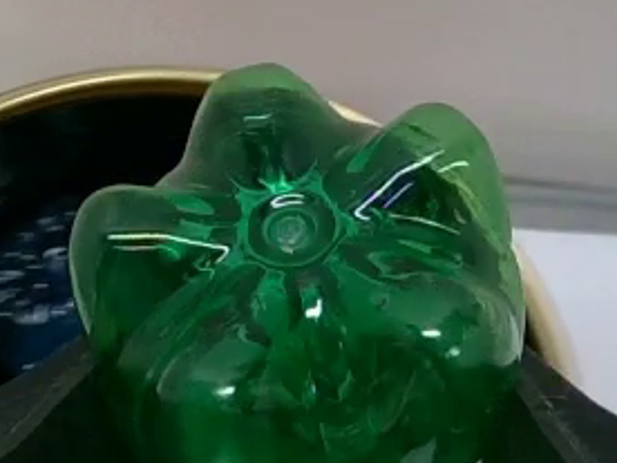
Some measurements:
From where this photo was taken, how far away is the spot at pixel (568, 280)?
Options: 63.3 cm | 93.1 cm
63.3 cm
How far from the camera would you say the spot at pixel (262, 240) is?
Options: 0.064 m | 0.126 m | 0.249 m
0.126 m
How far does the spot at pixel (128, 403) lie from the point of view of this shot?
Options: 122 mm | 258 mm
122 mm
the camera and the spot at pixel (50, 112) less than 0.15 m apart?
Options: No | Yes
No
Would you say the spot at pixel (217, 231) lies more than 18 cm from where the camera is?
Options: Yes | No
No
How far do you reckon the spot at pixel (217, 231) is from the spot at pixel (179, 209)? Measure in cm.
0.7 cm
